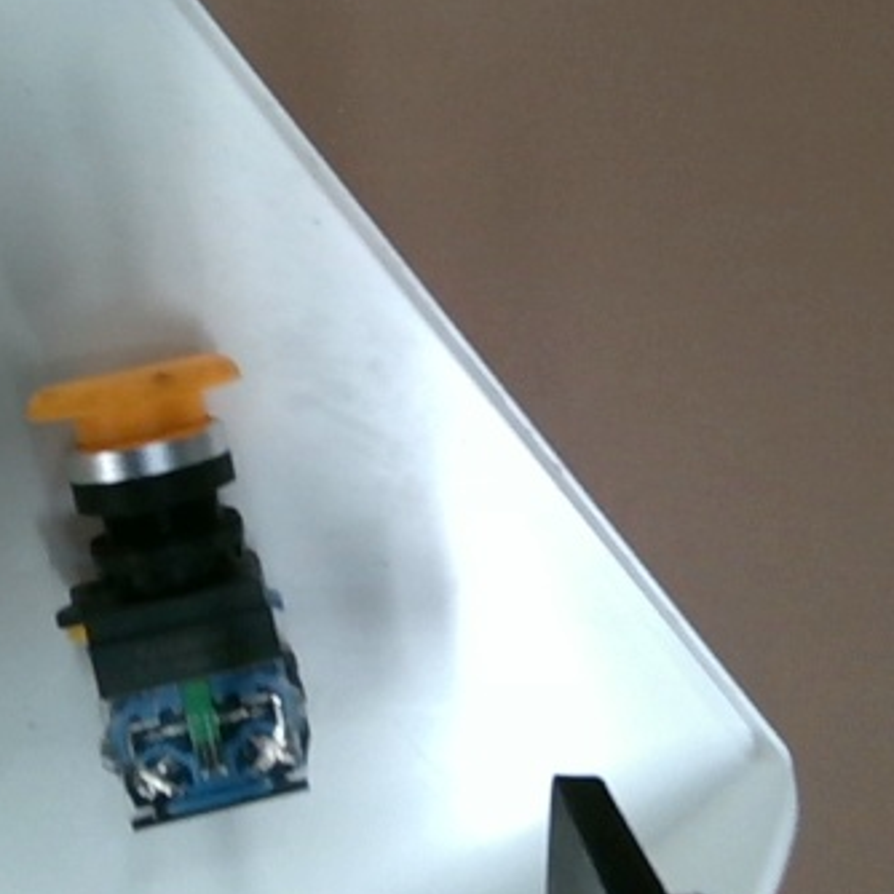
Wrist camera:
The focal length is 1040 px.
My fingers vs the button located at [164, 595]: how far apart, left to right? Roughly is fine.
Answer:
left 0.02 m
